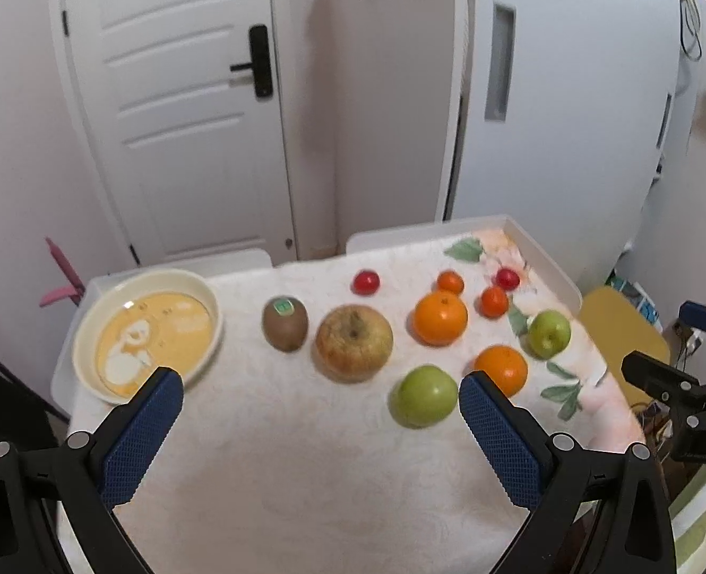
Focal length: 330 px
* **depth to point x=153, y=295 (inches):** 14.8
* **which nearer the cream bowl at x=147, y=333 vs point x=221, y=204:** cream bowl at x=147, y=333
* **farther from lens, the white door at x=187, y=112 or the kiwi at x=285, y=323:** white door
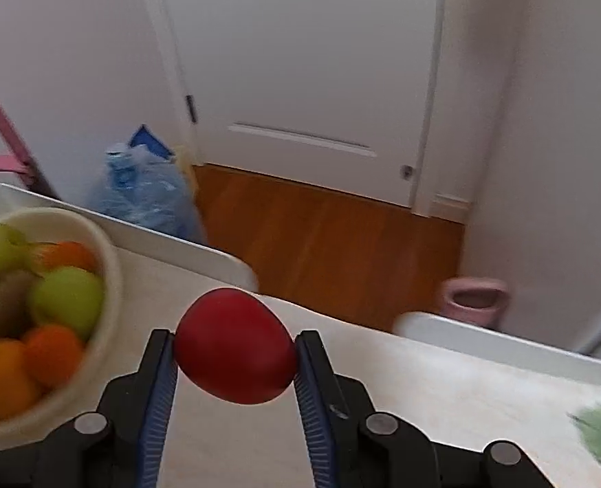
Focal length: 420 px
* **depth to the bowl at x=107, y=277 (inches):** 10.4
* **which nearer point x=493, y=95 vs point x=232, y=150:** point x=493, y=95
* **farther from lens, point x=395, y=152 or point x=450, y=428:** point x=395, y=152
